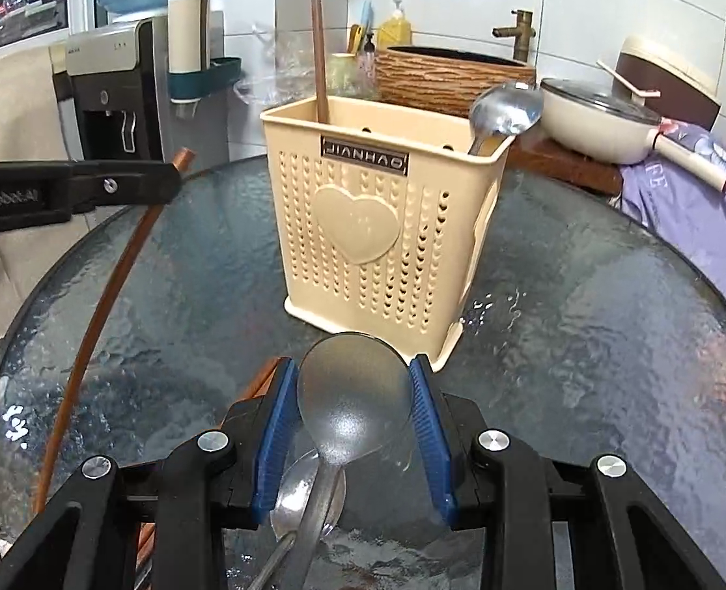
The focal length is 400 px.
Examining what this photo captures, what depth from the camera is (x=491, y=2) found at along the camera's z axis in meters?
0.86

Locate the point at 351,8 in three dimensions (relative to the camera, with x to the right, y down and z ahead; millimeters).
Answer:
(-33, -873, 997)

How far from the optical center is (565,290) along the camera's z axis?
0.35 meters

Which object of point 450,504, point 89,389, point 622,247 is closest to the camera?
point 450,504

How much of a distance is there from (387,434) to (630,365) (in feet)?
0.88

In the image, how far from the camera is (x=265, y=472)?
0.243ft

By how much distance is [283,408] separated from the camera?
0.10 meters

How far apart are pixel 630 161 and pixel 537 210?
0.37 meters

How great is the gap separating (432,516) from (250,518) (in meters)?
0.16

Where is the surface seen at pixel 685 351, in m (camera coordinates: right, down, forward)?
(0.299, 0.059, 0.281)

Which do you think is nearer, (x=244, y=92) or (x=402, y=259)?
(x=402, y=259)

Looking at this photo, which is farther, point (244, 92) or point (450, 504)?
point (244, 92)

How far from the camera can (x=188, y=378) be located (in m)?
0.26

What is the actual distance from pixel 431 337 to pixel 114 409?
8.57 inches

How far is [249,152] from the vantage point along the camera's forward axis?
3.216 feet

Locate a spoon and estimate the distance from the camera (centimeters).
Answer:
(353, 398), 11.4 centimeters

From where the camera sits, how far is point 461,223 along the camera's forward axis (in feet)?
0.63

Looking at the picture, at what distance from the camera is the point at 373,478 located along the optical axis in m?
0.21
